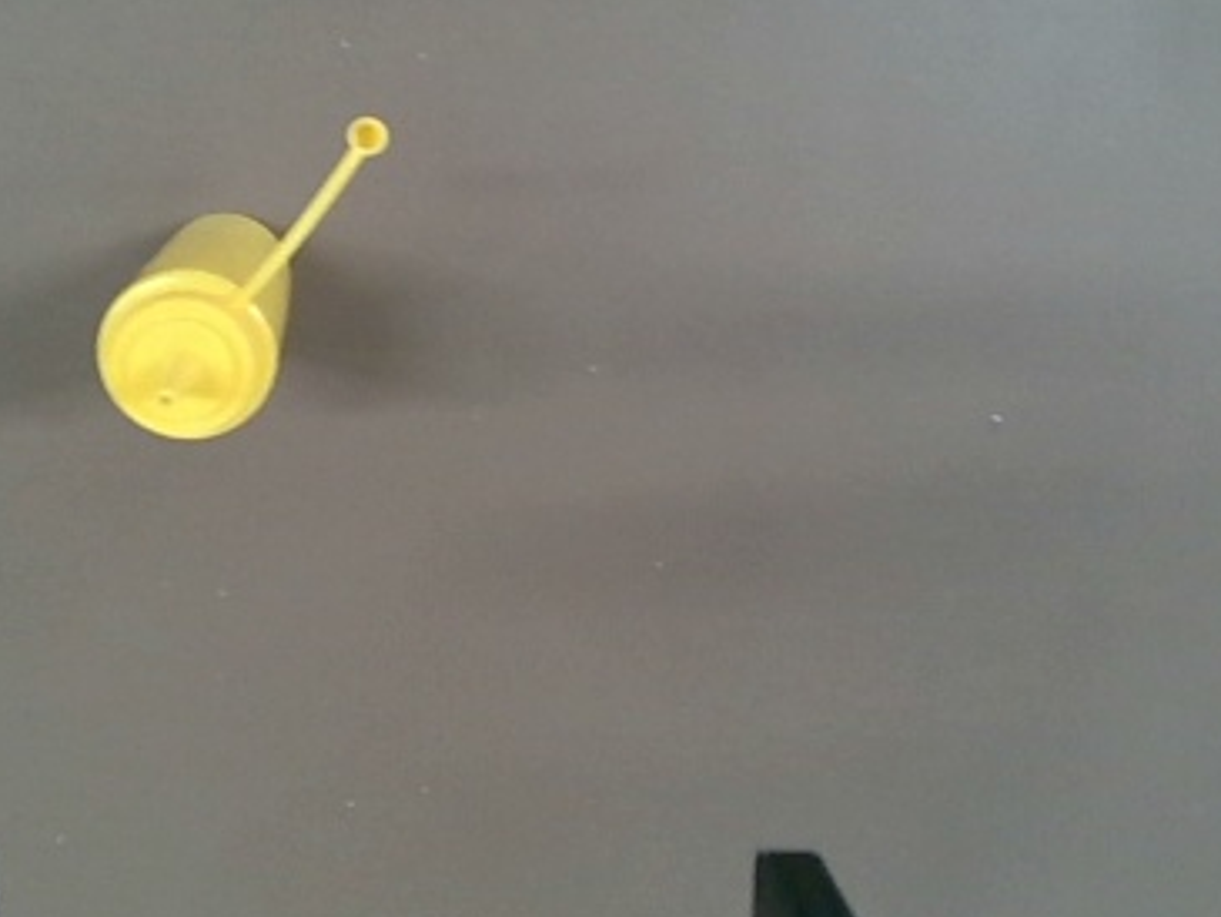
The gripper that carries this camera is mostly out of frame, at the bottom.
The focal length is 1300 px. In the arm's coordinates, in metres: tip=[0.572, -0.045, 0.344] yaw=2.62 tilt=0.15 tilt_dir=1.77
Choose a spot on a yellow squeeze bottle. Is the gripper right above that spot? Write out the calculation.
Yellow squeeze bottle: at (189, 343)
Spot straight below the gripper: (341, 359)
Gap right in the picture ≈ -0.041 m
Gap up in the picture ≈ 0.034 m
Picture right, in the arm's axes = (cos(yaw), sin(yaw)) = (cos(2.62), sin(2.62)) = (-0.867, 0.498)
Picture up, in the arm's axes = (-sin(yaw), cos(yaw)) = (-0.498, -0.867)
Move = gap right × picture right + gap up × picture up = -0.041 × (-0.867, 0.498) + 0.034 × (-0.498, -0.867) = (0.019, -0.050) m
Goal = tip + move = (0.572, -0.045) + (0.019, -0.050) = (0.591, -0.095) m
Length of the move = √(0.019² + (-0.050)²) = 0.053 m
Lined up (within 0.02 m)? 0.053 ≥ 0.02, so no
